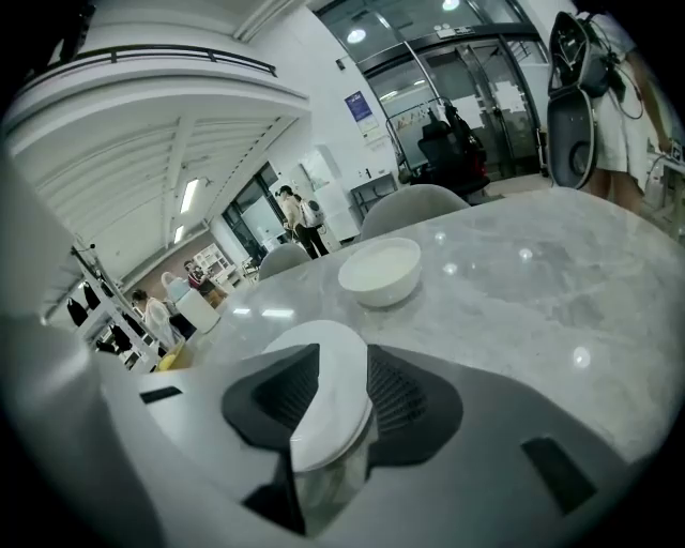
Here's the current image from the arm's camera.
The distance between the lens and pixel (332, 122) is 2.3 m.
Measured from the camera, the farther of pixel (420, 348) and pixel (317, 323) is pixel (317, 323).
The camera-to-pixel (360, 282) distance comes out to 0.2 m.
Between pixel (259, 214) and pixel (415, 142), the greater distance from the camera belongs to pixel (259, 214).
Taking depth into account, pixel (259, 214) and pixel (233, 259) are 1.8 m apart.
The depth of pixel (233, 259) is 4.7 m.
